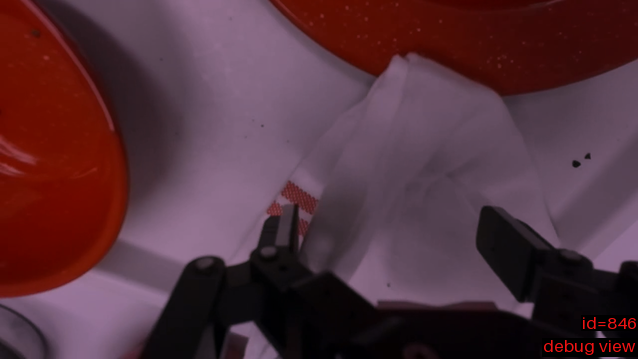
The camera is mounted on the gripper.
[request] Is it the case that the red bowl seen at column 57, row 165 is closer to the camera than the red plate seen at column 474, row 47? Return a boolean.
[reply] False
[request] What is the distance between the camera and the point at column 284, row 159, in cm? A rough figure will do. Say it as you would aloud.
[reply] Twenty centimetres.
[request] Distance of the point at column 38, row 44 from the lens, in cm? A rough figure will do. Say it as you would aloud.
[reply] Seventeen centimetres.
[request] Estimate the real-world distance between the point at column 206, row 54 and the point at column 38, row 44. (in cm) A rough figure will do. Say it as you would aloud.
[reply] Seven centimetres.
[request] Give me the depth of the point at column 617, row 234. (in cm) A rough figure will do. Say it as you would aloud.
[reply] Nineteen centimetres.
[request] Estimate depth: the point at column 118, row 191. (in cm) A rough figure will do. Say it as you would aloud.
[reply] Sixteen centimetres.
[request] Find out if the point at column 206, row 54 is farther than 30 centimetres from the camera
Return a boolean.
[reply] False
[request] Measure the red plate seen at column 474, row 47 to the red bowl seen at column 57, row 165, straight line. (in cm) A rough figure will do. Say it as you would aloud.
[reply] Twenty-two centimetres.
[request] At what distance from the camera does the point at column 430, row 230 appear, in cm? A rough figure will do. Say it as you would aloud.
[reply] Twenty centimetres.
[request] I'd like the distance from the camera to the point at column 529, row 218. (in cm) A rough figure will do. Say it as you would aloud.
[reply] Twenty centimetres.
